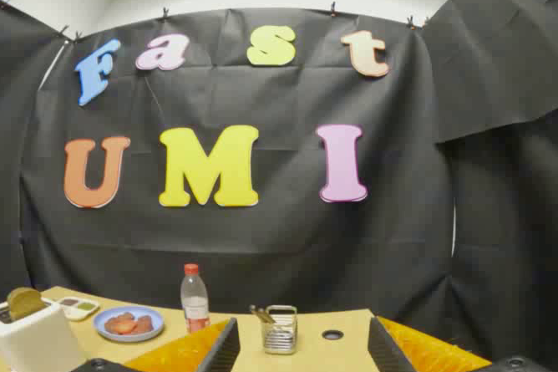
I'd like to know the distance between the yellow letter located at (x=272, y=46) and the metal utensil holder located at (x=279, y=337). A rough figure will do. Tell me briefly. Straight line: 1133 mm.
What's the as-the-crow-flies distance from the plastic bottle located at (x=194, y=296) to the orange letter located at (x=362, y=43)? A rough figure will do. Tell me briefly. Best guess: 1196 mm.
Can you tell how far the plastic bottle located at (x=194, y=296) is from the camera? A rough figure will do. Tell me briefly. I'd say 518 mm.
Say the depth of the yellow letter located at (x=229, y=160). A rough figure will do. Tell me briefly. Approximately 887 mm.
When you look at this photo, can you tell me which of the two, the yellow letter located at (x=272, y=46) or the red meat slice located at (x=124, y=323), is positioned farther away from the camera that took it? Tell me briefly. The yellow letter, I'd say.
